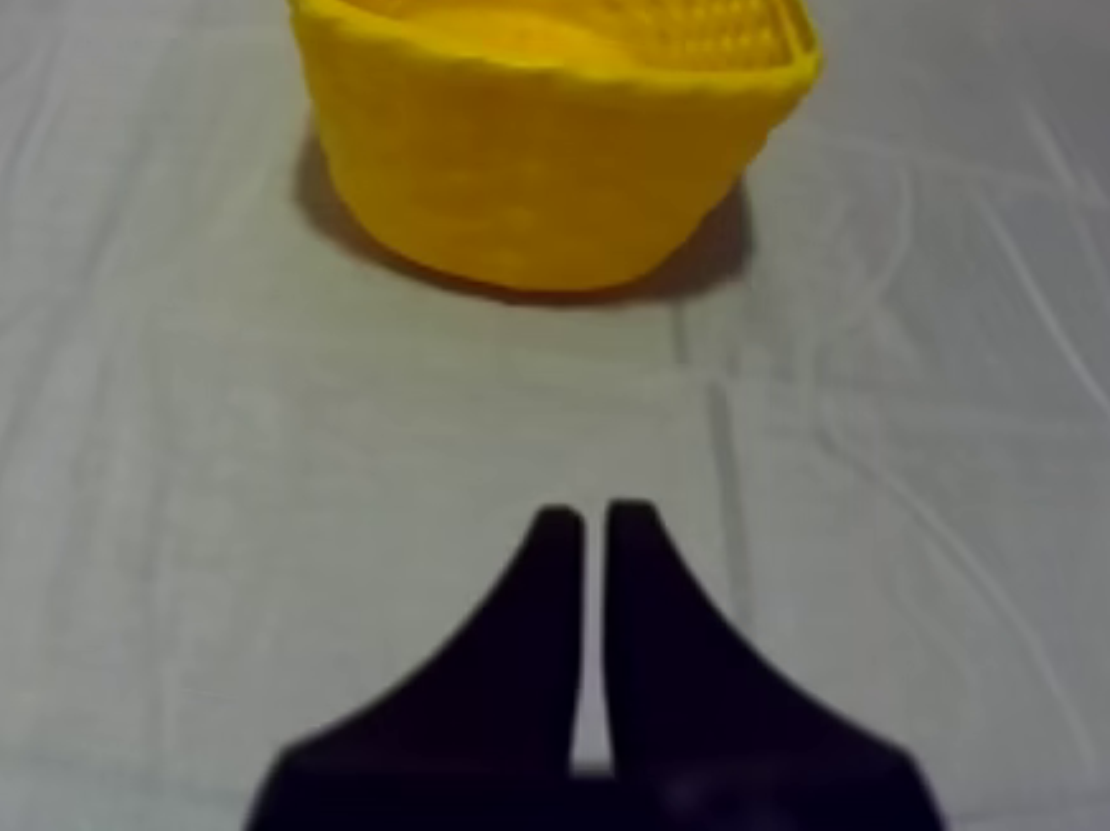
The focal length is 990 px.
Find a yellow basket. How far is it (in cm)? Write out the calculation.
Location: (547, 138)
Endpoints: (308, 82), (811, 82)
Size in the image = 811 - 308 = 503 px
Real size: about 15.9 cm
Distance = focal length * real size / size in the image = 990 * 15.9 / 503 = 31.3 cm
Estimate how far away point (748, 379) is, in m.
0.355
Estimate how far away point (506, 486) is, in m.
0.301
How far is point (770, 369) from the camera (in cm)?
36.1
